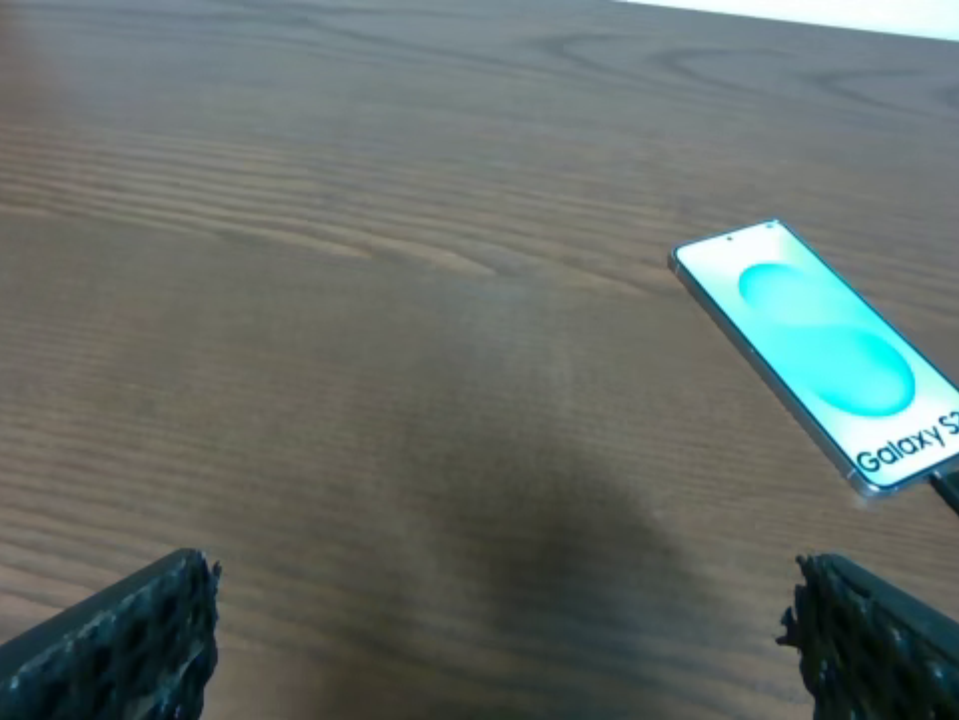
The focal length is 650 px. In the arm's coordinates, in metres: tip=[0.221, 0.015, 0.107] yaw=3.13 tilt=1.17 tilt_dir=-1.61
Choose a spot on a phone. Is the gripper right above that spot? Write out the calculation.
Phone: pixel (892, 421)
Going straight down, the gripper lands: below the image
Offset right in the image ≈ 0.163 m
Offset up in the image ≈ 0.116 m
Image right, in the arm's axes = (cos(yaw), sin(yaw)) = (cos(3.13), sin(3.13)) = (-1.000, 0.012)
Image up, in the arm's axes = (-sin(yaw), cos(yaw)) = (-0.012, -1.000)
Move = offset right × image right + offset up × image up = 0.163 × (-1.000, 0.012) + 0.116 × (-0.012, -1.000) = (-0.164, -0.114) m
Target = tip + move = (0.221, 0.015) + (-0.164, -0.114) = (0.057, -0.099) m
Distance to move = √((-0.164)² + (-0.114)²) = 0.200 m
Lined up (within 0.02 m)? 0.200 ≥ 0.02, so no
